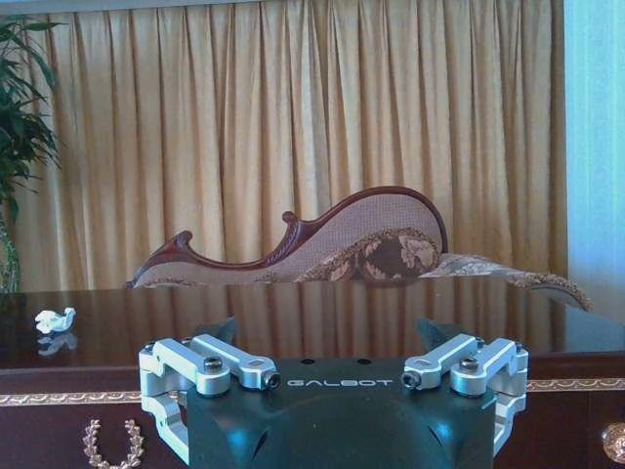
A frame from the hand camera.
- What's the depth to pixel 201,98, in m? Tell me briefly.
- 2.50 m.
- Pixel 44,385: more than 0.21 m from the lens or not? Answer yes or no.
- Yes
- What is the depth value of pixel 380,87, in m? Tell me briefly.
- Looks like 2.51 m.
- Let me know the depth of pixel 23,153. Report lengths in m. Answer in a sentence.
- I'd estimate 2.08 m.
